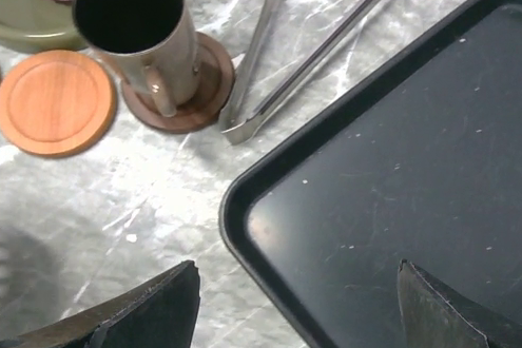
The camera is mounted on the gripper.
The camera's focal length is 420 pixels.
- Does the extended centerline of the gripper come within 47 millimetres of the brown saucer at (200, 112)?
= no
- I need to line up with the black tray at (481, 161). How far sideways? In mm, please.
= 138 right
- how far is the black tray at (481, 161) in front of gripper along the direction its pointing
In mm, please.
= 166
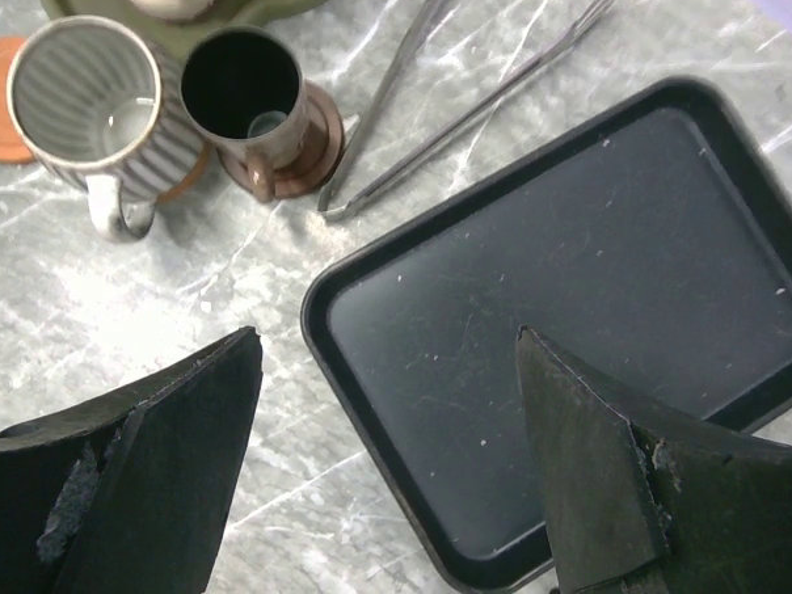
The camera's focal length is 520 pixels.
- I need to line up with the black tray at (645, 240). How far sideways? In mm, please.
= 180 right
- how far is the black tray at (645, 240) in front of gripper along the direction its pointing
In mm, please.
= 183
